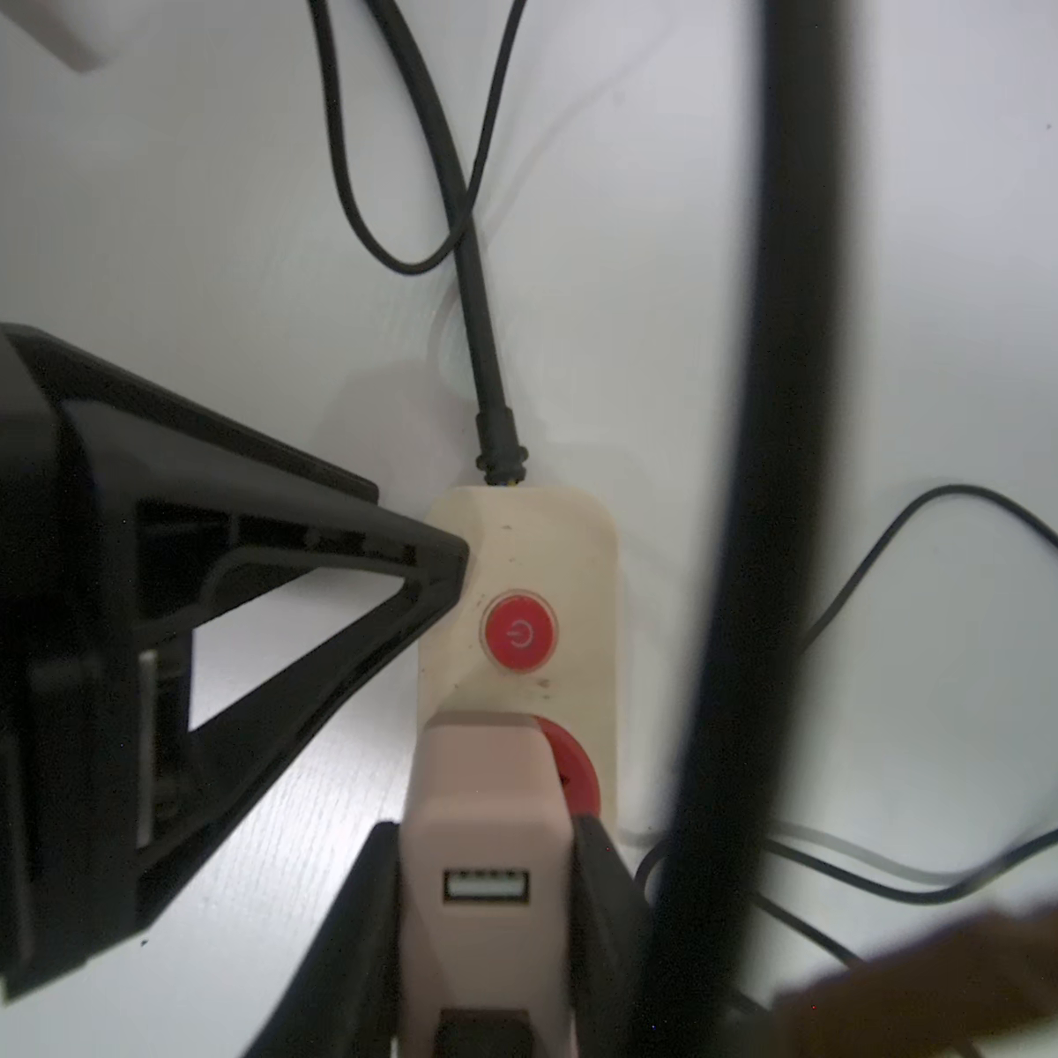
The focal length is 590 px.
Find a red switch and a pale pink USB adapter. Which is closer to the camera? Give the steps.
Red switch: at (518, 629), depth ≈ 13.5 cm
Pale pink USB adapter: at (483, 831), depth ≈ 7.9 cm
Depths: 7.9 < 13.5
Answer: pale pink USB adapter
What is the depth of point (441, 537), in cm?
11.9
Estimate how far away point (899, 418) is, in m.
0.165
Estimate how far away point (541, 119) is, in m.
0.159
